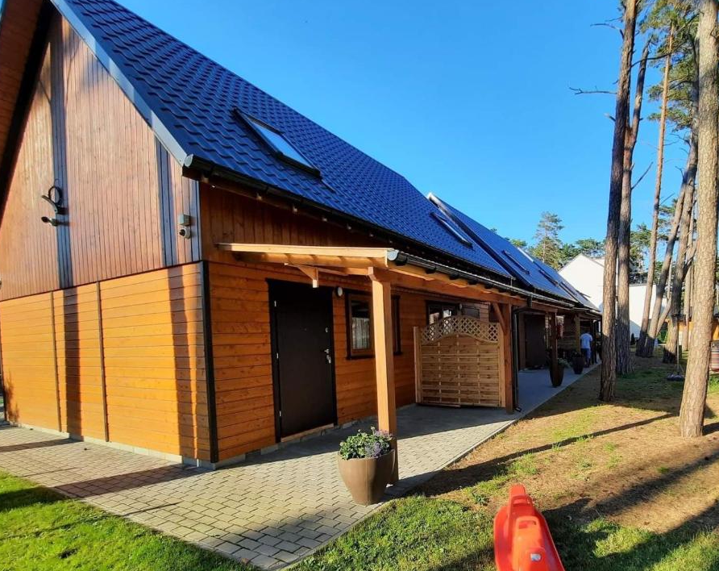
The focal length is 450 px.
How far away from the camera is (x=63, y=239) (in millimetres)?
7840

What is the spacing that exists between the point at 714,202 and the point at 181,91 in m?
7.94

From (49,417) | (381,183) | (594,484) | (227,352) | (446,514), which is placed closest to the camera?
(446,514)

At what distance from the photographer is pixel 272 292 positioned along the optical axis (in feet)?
21.6

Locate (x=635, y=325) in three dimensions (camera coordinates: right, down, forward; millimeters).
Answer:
(24363, 3518, 40293)

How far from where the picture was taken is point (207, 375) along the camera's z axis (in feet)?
18.2

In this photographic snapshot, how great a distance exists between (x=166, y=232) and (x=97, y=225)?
195 cm

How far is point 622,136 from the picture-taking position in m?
10.00

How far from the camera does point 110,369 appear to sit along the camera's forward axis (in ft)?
22.9

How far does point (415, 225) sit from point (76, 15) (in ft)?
25.2

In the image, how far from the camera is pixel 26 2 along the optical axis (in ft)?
24.8

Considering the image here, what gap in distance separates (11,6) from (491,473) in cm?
1022

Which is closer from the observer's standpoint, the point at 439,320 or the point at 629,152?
the point at 439,320

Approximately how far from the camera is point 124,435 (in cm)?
678

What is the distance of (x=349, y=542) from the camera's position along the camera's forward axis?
11.9ft

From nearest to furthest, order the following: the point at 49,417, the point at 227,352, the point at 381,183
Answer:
the point at 227,352, the point at 49,417, the point at 381,183

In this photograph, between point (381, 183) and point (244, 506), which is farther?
point (381, 183)

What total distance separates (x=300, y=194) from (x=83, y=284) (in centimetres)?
403

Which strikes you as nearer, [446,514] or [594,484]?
[446,514]

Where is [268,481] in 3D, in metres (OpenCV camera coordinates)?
(-1.04, 2.24, 5.17)

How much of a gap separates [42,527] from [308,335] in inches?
156

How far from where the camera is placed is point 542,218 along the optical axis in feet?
221

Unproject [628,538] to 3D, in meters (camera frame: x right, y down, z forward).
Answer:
(2.14, 2.01, 3.63)
